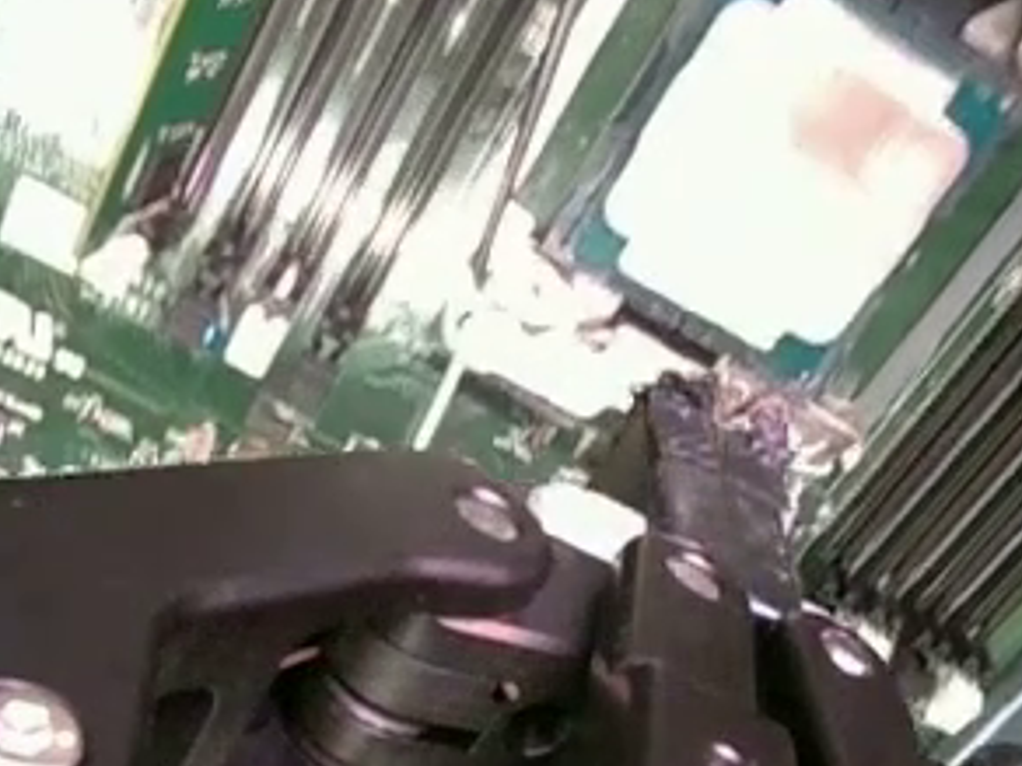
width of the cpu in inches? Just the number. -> 1.7
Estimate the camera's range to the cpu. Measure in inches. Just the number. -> 7.9
